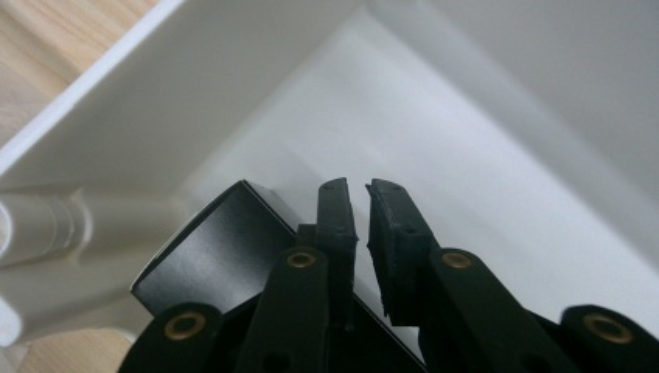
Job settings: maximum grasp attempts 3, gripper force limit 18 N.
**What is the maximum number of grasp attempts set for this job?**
The maximum is 3 grasp attempts.

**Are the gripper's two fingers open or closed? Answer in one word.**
Open

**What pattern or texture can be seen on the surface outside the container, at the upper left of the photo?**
Light wood grain

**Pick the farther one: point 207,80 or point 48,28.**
point 48,28

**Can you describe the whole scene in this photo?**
A dark two-fingered gripper reaches down into a white plastic container. A plain black box lies inside, partly hidden beneath the gripper, and a wooden surface shows beyond the container's edge.

